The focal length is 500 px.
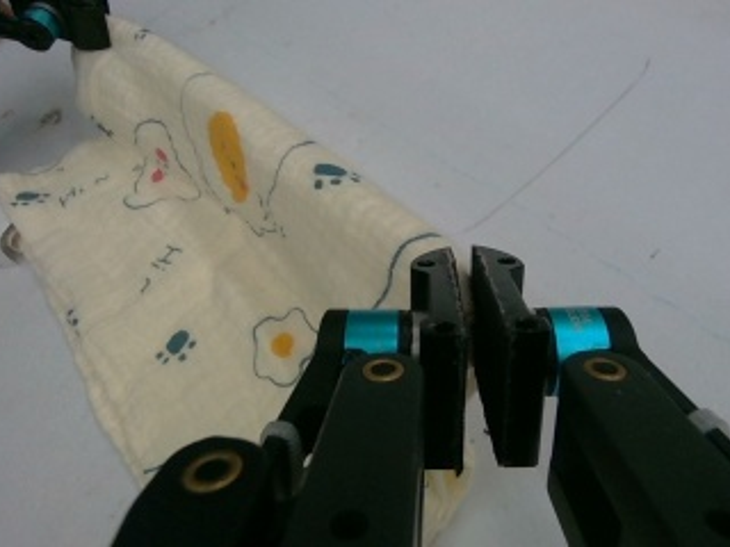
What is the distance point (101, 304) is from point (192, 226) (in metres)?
0.051

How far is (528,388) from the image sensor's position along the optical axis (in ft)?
0.258

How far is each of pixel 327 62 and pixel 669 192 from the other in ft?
0.622

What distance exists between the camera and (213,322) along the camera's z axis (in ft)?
0.643

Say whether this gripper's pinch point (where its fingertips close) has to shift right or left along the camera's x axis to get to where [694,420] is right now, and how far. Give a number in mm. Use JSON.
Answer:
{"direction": "right", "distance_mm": 24}

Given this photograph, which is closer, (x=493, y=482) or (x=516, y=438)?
(x=516, y=438)

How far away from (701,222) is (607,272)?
0.122 feet

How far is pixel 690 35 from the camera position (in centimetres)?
20.6

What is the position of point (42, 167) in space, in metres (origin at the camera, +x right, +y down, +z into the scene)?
(-0.191, -0.063, 0.311)

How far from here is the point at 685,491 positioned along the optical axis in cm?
4.7

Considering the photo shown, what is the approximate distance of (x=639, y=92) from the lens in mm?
198

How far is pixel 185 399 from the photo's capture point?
18.4 cm

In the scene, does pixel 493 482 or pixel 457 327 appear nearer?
pixel 457 327

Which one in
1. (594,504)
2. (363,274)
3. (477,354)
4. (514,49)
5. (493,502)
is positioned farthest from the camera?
(514,49)

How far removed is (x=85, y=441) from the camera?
19.1 centimetres

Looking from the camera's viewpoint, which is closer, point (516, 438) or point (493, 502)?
point (516, 438)

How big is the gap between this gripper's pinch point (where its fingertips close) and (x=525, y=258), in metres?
0.075

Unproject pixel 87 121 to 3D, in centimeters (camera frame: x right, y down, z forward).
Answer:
(-17.4, -9.6, 32.8)

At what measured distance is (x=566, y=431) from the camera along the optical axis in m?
0.069

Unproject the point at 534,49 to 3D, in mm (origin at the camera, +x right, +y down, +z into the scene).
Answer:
(82, -109, 232)

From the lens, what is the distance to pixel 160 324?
8.15 inches

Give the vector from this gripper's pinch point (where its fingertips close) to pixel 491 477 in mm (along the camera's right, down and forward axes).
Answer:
(18, 50, 29)

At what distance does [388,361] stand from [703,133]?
17.7 centimetres

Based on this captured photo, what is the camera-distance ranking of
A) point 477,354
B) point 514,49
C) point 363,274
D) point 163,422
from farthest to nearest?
point 514,49 → point 163,422 → point 363,274 → point 477,354

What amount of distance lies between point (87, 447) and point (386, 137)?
6.82 inches

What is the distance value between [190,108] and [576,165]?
0.552 ft

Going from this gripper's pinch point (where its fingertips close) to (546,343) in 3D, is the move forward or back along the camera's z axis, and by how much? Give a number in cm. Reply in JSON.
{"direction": "back", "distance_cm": 3.4}
